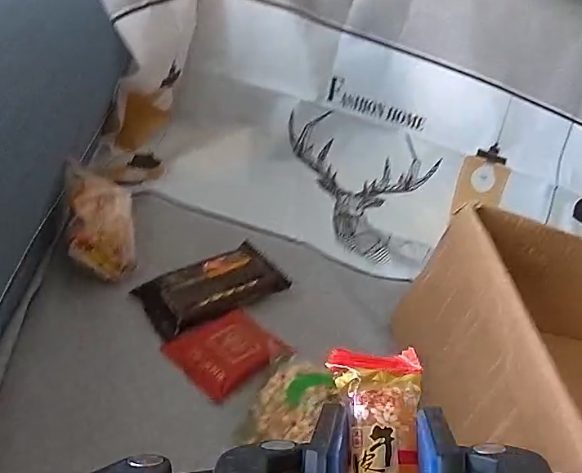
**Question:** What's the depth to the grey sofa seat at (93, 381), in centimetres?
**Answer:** 35.8

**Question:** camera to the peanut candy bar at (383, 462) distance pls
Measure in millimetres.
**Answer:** 137

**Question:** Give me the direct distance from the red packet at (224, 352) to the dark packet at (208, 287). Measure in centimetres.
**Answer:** 5.7

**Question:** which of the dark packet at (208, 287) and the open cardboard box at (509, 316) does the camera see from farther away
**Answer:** dark packet

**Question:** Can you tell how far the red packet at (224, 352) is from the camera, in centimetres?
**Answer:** 40.2

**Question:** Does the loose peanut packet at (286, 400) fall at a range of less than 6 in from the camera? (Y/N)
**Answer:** N

